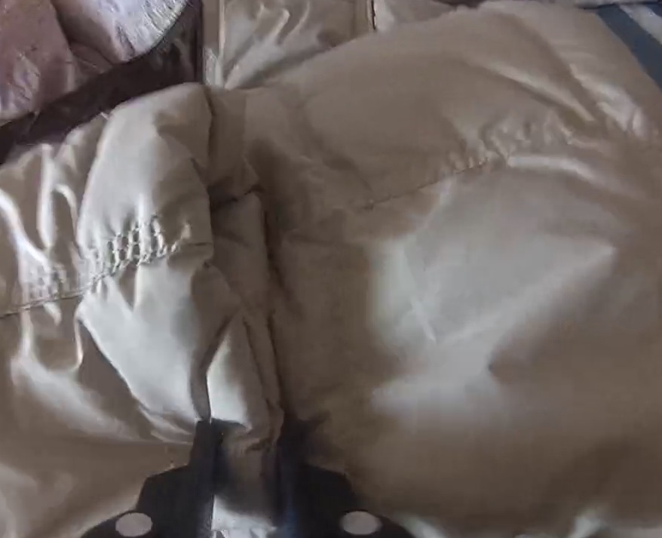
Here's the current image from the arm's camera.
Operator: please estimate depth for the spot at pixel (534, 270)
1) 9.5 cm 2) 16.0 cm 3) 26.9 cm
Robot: 1)
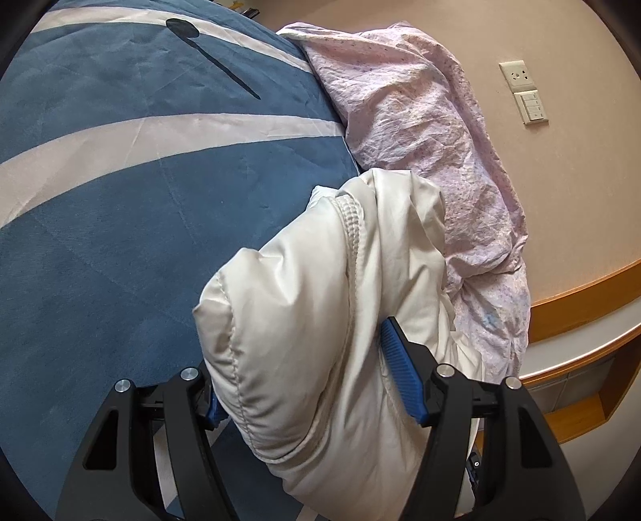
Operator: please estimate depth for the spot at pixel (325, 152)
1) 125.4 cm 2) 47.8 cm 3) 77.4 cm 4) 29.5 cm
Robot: 4)
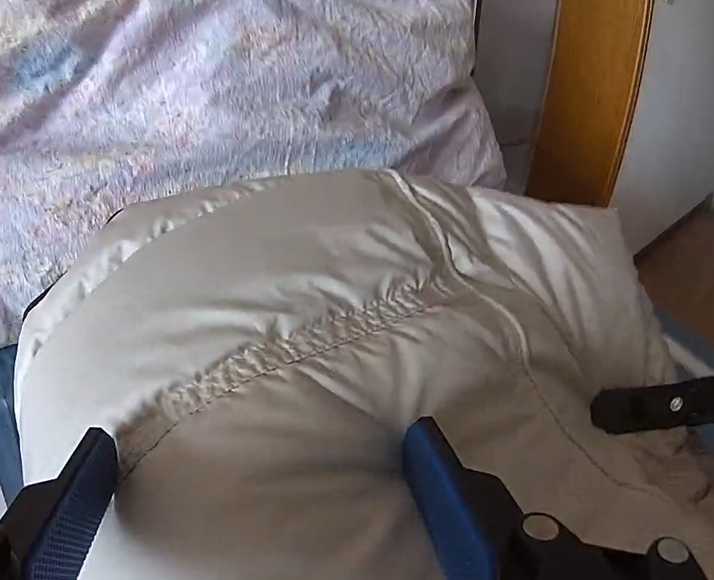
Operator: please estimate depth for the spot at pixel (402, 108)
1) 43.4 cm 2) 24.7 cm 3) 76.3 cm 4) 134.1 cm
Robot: 1)
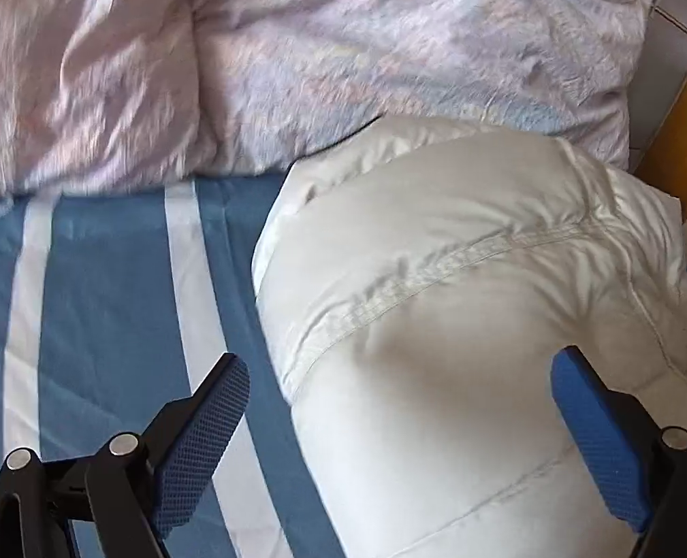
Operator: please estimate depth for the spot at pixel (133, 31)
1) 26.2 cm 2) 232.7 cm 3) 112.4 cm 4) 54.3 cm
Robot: 1)
